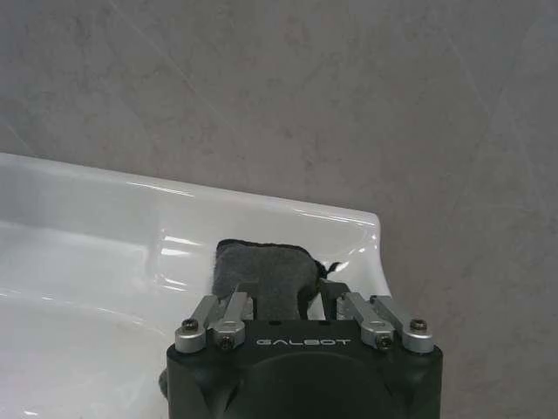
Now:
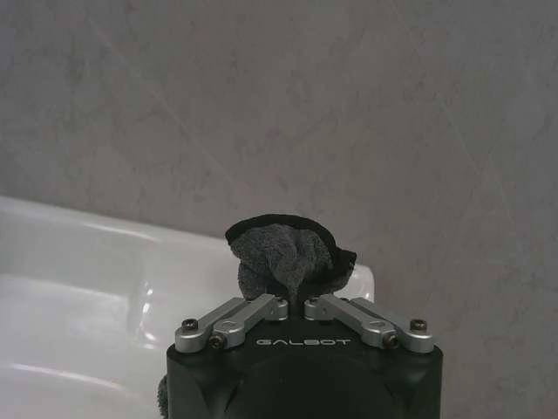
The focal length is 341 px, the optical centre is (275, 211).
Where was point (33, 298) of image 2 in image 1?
[63, 248]
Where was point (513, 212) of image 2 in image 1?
[528, 153]
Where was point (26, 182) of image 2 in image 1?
[50, 144]
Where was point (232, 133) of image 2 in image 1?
[234, 85]
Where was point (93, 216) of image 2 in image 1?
[111, 172]
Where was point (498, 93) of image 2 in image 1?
[510, 22]
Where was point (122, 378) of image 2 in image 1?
[141, 313]
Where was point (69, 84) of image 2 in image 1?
[78, 45]
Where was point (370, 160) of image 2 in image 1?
[373, 104]
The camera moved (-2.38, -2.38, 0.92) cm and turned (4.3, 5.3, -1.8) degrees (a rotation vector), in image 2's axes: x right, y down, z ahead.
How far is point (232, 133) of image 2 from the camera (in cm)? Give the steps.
Match in image 1: (234, 85)
Lens distortion: small
With the camera's turn undone = (234, 85) rotated by (-4.3, -5.3, 1.8) degrees = (207, 110)
Disparity in x = 207 - 232 = -25 px
Pixels from centre = 207 - 275 = -68 px
Depth = (focal length * move right - pixels from centre * move ahead) / disparity = (341 * (-2.38) - (-68) * 0.92) / (-25) = (-811.58 - (-62.56)) / (-25) = -749.02 / (-25) = 30.0 cm
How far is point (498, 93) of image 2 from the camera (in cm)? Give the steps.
Match in image 1: (510, 22)
Lens distortion: small
With the camera's turn undone = (510, 22) rotated by (-4.3, -5.3, 1.8) degrees = (464, 70)
Disparity in x = 464 - 498 = -34 px
Pixels from centre = 464 - 275 = 189 px
Depth = (focal length * move right - pixels from centre * move ahead) / disparity = (341 * (-2.38) - 189 * 0.92) / (-34) = (-811.58 - 173.88) / (-34) = -985.46 / (-34) = 29.0 cm
